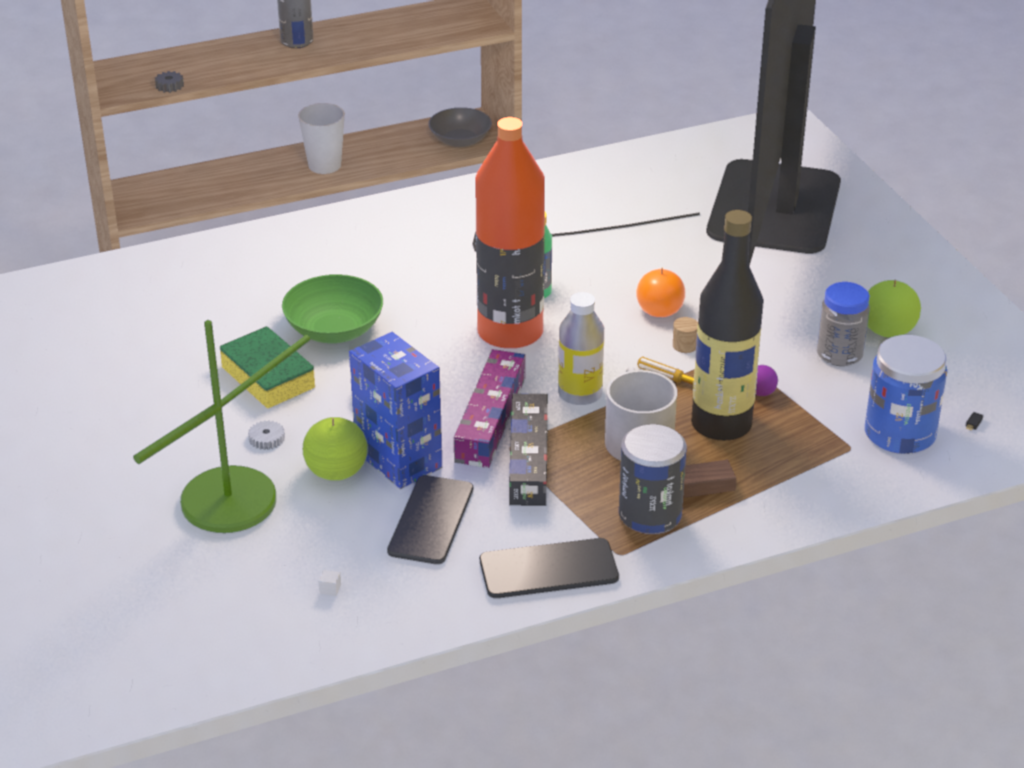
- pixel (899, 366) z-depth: 2.33m
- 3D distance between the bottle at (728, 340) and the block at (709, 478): 0.16m
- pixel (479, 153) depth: 3.77m
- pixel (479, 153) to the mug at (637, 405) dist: 1.44m
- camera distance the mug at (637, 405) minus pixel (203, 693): 0.35m
